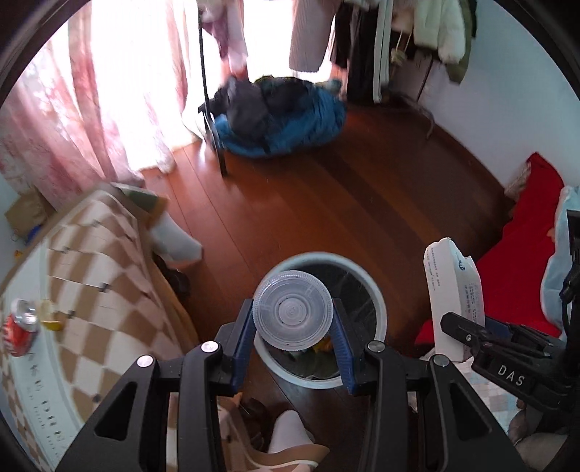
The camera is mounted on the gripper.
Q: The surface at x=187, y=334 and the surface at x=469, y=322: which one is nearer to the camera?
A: the surface at x=469, y=322
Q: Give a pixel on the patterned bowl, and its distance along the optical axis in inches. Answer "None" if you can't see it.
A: None
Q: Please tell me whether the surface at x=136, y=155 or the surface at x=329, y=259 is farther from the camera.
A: the surface at x=136, y=155
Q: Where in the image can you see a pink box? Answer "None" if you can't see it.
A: None
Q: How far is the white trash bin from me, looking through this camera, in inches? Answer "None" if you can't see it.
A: approx. 15.4in
